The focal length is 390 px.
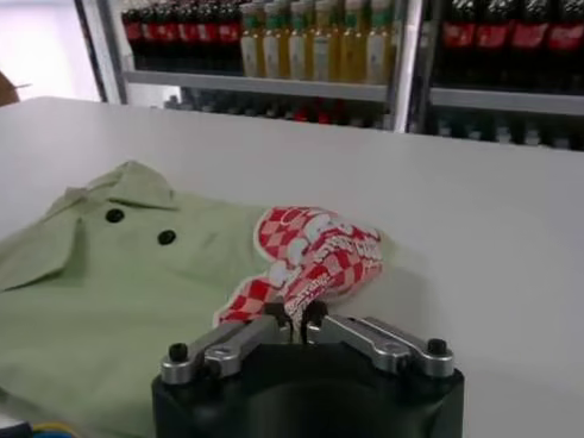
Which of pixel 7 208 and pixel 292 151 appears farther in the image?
pixel 292 151

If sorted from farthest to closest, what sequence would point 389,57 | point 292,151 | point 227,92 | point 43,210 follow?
point 227,92
point 389,57
point 292,151
point 43,210

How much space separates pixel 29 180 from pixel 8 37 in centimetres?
248.2

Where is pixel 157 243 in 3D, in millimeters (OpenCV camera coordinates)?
(-116, 21, 333)

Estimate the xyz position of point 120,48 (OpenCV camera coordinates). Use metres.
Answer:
(-0.901, -0.896, 2.019)

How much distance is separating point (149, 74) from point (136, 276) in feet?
3.74

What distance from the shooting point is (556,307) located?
0.27 m

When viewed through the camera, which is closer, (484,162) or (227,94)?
(484,162)

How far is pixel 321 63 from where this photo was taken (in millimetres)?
1054

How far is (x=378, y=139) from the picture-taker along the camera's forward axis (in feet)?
1.71

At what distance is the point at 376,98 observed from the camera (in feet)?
3.31

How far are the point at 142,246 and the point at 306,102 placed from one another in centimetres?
105.5

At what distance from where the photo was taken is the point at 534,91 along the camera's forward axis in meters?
0.90

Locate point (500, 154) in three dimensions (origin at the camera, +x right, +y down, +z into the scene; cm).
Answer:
(25.0, -7.8, 47.1)

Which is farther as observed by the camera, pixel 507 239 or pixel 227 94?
pixel 227 94

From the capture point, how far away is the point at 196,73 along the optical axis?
1.22 meters

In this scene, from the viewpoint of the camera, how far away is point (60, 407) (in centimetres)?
20.4

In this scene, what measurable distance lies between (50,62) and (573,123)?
2.57 m

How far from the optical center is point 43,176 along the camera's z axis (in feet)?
1.52

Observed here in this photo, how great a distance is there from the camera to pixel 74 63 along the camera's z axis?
218.8 cm

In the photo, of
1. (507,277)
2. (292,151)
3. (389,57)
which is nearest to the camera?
(507,277)

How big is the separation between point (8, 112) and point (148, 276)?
2.030 ft

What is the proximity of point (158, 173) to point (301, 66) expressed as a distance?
744mm
